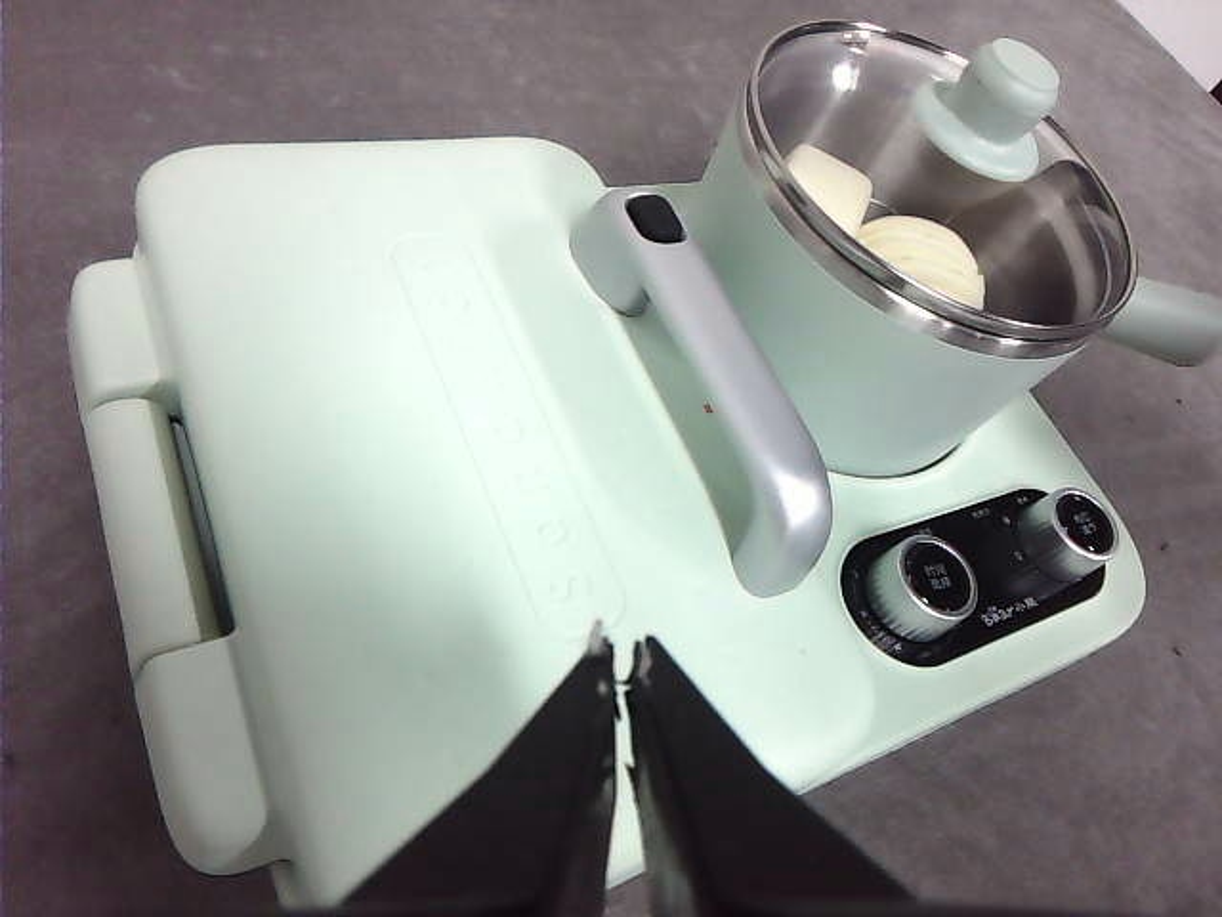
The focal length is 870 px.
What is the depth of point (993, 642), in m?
0.317
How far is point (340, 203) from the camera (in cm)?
29.1
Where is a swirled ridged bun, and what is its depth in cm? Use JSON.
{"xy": [923, 249], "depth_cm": 32.5}
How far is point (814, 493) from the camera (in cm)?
23.6
